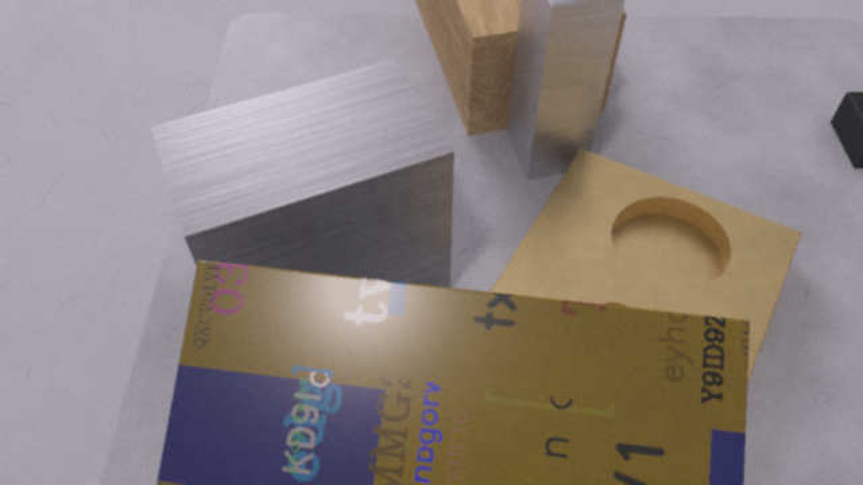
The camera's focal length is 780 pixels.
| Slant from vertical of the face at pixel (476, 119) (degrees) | 0 |
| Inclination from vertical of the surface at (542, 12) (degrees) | 0 |
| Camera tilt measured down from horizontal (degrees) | 52 |
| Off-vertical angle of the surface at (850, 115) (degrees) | 1 |
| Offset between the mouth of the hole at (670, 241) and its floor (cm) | 0.9 |
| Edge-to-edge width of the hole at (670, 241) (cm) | 4.1 |
